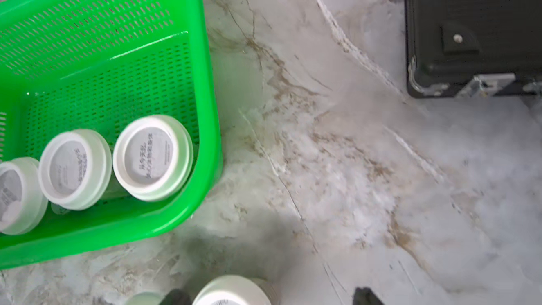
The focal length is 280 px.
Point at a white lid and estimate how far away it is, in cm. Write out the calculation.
Location: (14, 202)
Edges: (3, 162), (21, 233)
Size in pixels = √((21 - 3)² + (233 - 162)²) = 73 px
Physical size ≈ 6.9 cm
Depth = focal length × physical size / size in pixels = 280 × 6.9 / 73 = 26.5 cm
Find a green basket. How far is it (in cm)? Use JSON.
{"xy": [90, 52], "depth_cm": 36.6}
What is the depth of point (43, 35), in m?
0.335
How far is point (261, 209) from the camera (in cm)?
28.9
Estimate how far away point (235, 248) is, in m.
0.288
